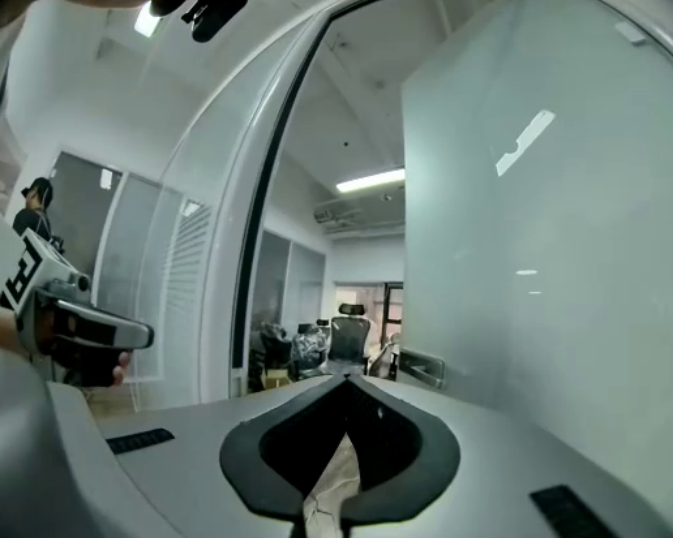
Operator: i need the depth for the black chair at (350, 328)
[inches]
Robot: 83.8 inches
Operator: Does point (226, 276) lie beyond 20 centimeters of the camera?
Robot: Yes
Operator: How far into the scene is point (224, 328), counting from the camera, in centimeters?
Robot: 27.0 centimeters
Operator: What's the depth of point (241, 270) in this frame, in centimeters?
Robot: 29.9 centimeters
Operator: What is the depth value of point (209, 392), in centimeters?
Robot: 24.0 centimeters
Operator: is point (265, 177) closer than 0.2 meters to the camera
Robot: No
